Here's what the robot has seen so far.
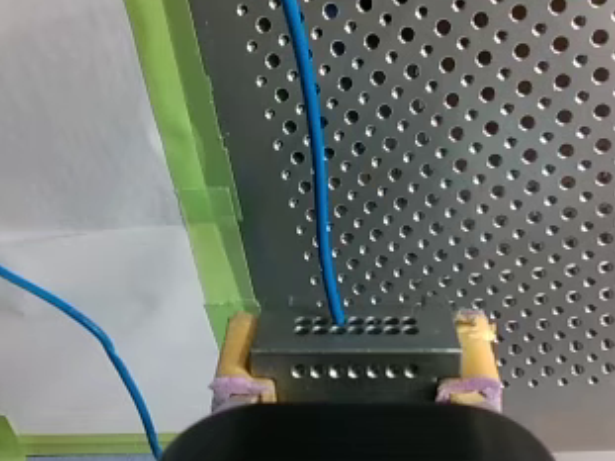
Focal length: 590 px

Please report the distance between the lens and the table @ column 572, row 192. approximately 13.8 inches
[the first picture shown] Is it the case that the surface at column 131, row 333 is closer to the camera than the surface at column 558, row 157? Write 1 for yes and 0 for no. 0
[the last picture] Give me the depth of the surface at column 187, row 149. approximately 15.5 inches
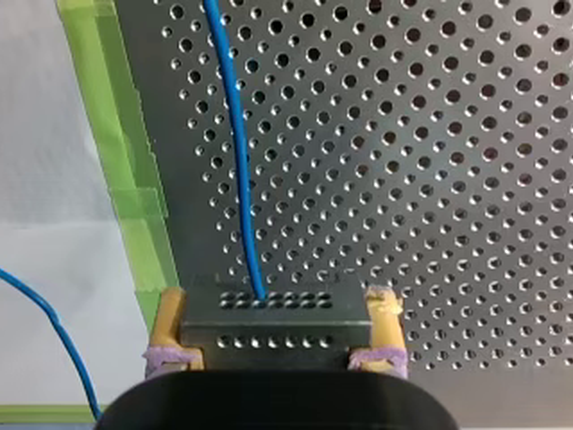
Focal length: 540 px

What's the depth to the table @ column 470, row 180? approximately 14.1 inches
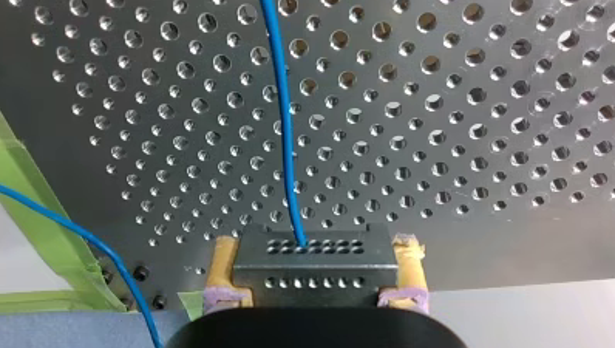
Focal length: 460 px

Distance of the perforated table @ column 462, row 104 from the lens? approximately 9.2 inches
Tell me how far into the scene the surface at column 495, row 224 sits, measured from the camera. approximately 10.6 inches
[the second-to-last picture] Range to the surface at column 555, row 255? approximately 14.8 inches
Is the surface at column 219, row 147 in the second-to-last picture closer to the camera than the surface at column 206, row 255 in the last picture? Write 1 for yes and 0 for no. 0
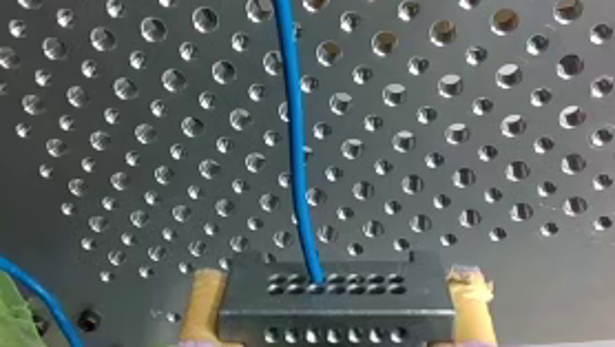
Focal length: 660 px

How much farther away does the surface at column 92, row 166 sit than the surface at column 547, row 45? approximately 2.3 inches
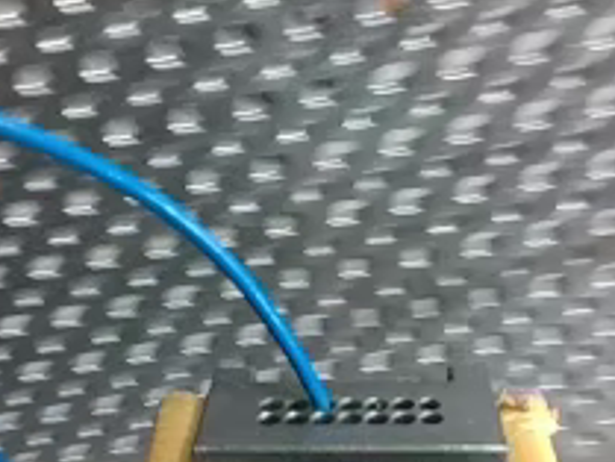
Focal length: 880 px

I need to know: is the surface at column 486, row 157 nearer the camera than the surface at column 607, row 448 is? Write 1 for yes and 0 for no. 1
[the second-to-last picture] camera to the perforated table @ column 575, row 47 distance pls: approximately 8.8 inches
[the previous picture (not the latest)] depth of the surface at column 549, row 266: approximately 10.8 inches
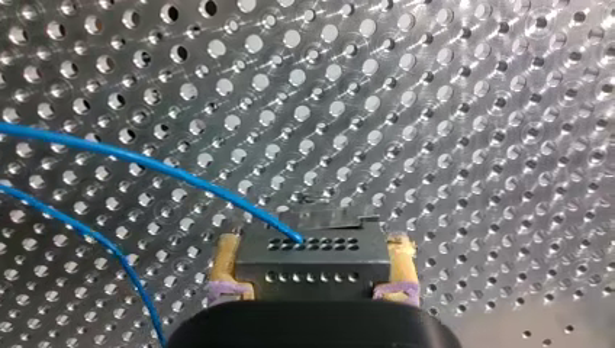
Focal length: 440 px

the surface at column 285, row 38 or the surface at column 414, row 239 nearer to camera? the surface at column 285, row 38
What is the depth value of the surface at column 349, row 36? approximately 9.3 inches
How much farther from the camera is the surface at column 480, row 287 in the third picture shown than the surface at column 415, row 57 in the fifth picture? 2.0 inches
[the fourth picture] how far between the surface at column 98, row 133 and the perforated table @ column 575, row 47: approximately 7.3 inches
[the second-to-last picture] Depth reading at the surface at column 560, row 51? approximately 9.6 inches
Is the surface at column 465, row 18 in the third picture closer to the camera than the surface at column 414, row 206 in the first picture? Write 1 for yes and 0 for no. 1
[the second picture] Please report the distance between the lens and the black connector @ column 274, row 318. approximately 4.3 inches
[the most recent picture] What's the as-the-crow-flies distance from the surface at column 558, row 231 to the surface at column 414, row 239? approximately 3.8 inches
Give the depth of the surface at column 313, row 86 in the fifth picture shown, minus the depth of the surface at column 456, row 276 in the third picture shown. -1.6 inches
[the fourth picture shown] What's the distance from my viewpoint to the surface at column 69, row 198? approximately 11.5 inches
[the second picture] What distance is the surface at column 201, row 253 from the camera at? approximately 16.5 inches
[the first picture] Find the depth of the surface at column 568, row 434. approximately 16.7 inches
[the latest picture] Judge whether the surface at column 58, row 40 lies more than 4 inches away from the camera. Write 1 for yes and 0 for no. 1
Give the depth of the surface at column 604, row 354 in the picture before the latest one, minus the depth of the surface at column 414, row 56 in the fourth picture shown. 2.2 inches
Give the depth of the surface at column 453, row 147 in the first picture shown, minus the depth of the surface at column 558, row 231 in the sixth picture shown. 2.6 inches
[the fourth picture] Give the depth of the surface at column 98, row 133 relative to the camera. approximately 10.8 inches
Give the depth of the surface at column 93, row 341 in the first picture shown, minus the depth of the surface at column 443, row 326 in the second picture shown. 3.4 inches
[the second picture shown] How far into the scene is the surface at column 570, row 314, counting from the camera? approximately 15.5 inches
